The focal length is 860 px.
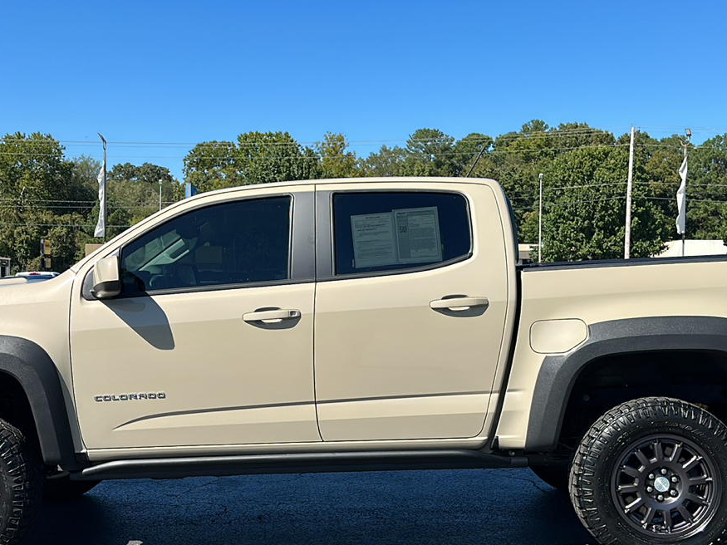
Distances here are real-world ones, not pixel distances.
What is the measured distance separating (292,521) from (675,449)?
2264mm

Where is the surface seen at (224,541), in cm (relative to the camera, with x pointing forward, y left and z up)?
(479, 78, -152)

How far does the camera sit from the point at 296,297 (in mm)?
4278

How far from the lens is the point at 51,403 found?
419cm

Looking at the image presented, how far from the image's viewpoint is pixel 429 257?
14.5 ft

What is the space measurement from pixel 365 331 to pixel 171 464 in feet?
3.87

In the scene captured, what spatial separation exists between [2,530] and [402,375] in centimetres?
213

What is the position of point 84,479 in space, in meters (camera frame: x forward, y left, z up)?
(4.33, 1.42, -1.06)

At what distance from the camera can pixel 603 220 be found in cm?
6814

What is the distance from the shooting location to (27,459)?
14.0 ft

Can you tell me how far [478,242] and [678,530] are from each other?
1.76 m

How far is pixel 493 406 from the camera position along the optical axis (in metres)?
4.32

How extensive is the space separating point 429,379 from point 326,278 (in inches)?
28.4

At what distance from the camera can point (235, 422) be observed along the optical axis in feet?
14.0

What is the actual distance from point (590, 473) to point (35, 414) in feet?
9.06

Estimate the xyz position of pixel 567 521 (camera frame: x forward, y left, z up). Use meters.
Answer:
(5.16, -1.23, -1.50)

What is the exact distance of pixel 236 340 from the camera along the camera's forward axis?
167 inches

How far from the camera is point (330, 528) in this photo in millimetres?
5021
